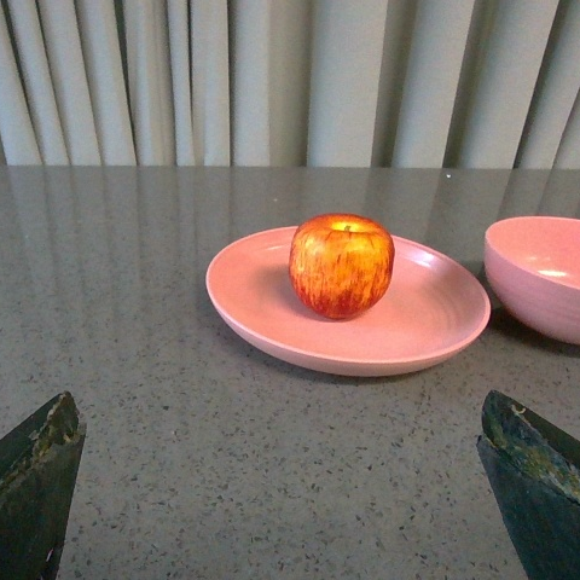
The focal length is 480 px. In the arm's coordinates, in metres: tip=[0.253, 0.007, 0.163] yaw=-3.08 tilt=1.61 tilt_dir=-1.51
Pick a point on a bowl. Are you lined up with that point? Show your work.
Bowl: at (573, 259)
Spot straight below the gripper: below the image
Gap right in the image ≈ 0.262 m
Gap up in the image ≈ 0.262 m
Image right, in the arm's axes = (cos(yaw), sin(yaw)) = (cos(-3.08), sin(-3.08)) = (-0.998, -0.062)
Image up, in the arm's axes = (-sin(yaw), cos(yaw)) = (0.062, -0.998)
Move = gap right * image right + gap up * image up = 0.262 * (-0.998, -0.062) + 0.262 * (0.062, -0.998) = (-0.245, -0.278) m
Target = tip + move = (0.253, 0.007) + (-0.245, -0.278) = (0.008, -0.271) m
Length of the move = sqrt((-0.245)^2 + (-0.278)^2) = 0.371 m
Lined up (within 0.02 m)? 0.371 >= 0.02, so no
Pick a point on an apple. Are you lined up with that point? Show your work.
Apple: at (342, 253)
Spot straight below the gripper: below the image
Gap right in the image ≈ 0.063 m
Gap up in the image ≈ 0.200 m
Image right, in the arm's axes = (cos(yaw), sin(yaw)) = (cos(-3.08), sin(-3.08)) = (-0.998, -0.062)
Image up, in the arm's axes = (-sin(yaw), cos(yaw)) = (0.062, -0.998)
Move = gap right * image right + gap up * image up = 0.063 * (-0.998, -0.062) + 0.200 * (0.062, -0.998) = (-0.050, -0.204) m
Target = tip + move = (0.253, 0.007) + (-0.050, -0.204) = (0.203, -0.197) m
Length of the move = sqrt((-0.050)^2 + (-0.204)^2) = 0.210 m
Lined up (within 0.02 m)? 0.210 >= 0.02, so no
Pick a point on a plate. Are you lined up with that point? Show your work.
Plate: at (434, 311)
Spot straight below the gripper: below the image
Gap right in the image ≈ 0.143 m
Gap up in the image ≈ 0.224 m
Image right, in the arm's axes = (cos(yaw), sin(yaw)) = (cos(-3.08), sin(-3.08)) = (-0.998, -0.062)
Image up, in the arm's axes = (-sin(yaw), cos(yaw)) = (0.062, -0.998)
Move = gap right * image right + gap up * image up = 0.143 * (-0.998, -0.062) + 0.224 * (0.062, -0.998) = (-0.129, -0.232) m
Target = tip + move = (0.253, 0.007) + (-0.129, -0.232) = (0.124, -0.225) m
Length of the move = sqrt((-0.129)^2 + (-0.232)^2) = 0.265 m
Lined up (within 0.02 m)? 0.265 >= 0.02, so no
